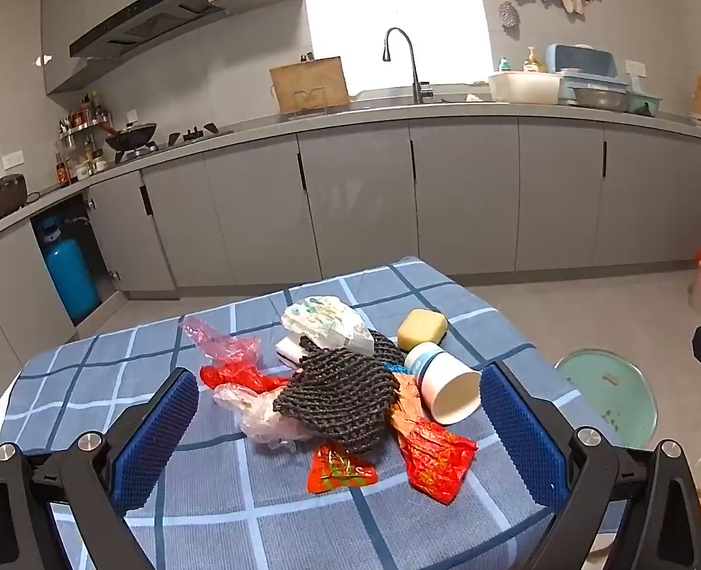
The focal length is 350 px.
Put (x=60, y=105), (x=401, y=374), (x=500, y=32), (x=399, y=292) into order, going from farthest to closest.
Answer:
(x=60, y=105), (x=500, y=32), (x=399, y=292), (x=401, y=374)

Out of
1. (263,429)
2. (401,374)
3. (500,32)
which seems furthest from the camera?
(500,32)

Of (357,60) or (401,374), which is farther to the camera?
(357,60)

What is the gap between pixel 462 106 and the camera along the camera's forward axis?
1.073 m

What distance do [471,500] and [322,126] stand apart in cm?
122.6

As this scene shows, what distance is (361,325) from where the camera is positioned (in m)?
0.409

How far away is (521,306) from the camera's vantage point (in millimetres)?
1281

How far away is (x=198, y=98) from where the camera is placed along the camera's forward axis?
5.487 feet

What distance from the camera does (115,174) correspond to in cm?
137.9

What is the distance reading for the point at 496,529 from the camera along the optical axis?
229 mm

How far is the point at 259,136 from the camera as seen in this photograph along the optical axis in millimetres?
1230

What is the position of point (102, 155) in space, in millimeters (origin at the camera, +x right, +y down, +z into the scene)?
(-1688, -873, 1809)

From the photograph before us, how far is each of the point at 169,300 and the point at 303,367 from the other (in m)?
1.679

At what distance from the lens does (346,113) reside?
3.764 feet

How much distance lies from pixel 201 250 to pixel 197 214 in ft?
0.599

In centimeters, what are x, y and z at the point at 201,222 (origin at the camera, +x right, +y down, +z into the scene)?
(-67.6, -28.0, 146.2)

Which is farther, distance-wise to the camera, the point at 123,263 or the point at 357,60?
the point at 123,263

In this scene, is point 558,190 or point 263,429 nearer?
point 263,429

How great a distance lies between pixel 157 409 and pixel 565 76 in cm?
169.5

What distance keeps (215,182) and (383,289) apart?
1.071 metres

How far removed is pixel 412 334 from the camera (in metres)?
0.452

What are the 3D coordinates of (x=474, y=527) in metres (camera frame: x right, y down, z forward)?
(0.111, 0.214, 0.238)

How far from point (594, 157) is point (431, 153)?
2.288ft
